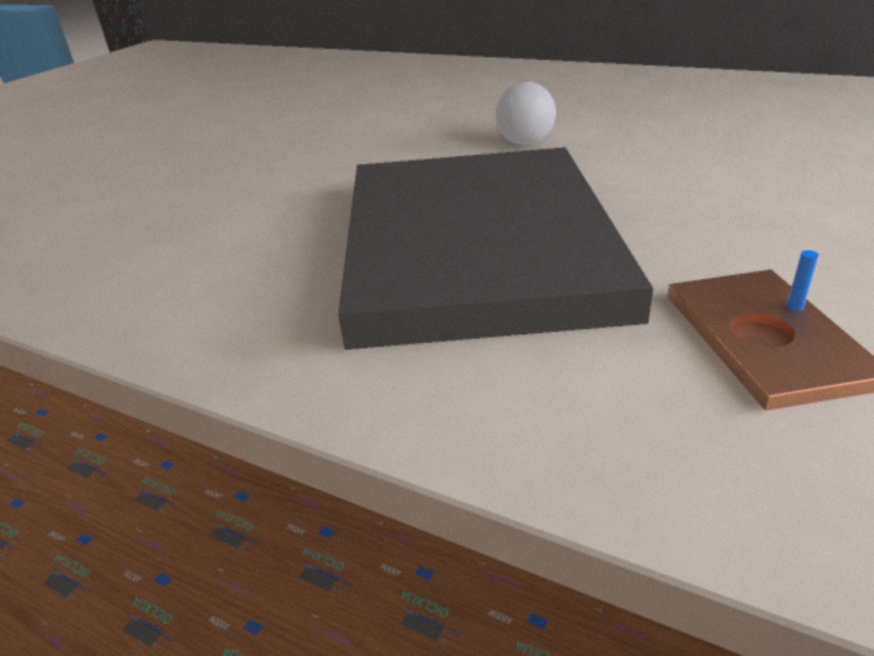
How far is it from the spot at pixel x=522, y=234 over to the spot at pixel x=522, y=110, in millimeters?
219
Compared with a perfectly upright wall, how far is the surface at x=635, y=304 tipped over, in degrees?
0
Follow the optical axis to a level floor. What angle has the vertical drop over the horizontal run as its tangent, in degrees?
35
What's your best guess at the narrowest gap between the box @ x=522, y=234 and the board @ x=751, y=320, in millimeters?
20
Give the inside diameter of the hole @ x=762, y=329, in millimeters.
32
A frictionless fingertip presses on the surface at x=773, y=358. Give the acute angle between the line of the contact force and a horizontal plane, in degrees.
90
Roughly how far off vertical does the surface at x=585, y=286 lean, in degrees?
88
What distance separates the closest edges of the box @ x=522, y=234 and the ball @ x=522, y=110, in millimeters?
60
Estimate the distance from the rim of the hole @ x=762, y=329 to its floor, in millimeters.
6
